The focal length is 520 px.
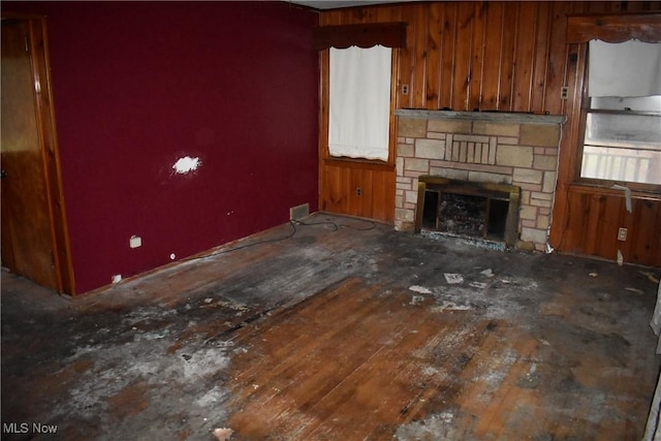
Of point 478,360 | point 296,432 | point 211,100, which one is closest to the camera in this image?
point 296,432

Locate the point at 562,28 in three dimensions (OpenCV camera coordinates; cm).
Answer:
(212, -175, 477)

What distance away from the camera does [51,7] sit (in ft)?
11.5

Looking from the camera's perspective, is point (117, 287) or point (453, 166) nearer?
point (117, 287)

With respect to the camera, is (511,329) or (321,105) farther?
(321,105)

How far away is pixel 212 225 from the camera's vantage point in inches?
200

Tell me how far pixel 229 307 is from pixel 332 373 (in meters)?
1.16

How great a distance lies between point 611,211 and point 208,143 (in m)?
3.79

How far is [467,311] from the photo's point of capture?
3803 mm

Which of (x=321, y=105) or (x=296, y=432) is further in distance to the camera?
(x=321, y=105)

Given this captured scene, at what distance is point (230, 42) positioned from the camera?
16.1 feet

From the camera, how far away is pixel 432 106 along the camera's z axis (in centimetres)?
559

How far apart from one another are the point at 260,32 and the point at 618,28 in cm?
326

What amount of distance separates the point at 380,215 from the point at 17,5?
13.4ft

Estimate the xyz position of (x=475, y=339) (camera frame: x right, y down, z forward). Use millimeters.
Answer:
(944, 773, 3398)

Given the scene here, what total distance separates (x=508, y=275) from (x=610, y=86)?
190 cm

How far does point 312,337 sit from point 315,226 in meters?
2.68

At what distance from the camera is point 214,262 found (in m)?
4.81

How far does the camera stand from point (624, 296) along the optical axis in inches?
161

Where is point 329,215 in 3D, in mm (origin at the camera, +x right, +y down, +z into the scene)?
(-6, -64, 6500)

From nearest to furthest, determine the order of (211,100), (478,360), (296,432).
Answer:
(296,432) → (478,360) → (211,100)

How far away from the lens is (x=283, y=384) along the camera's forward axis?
2877mm

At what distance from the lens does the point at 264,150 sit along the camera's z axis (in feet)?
18.3
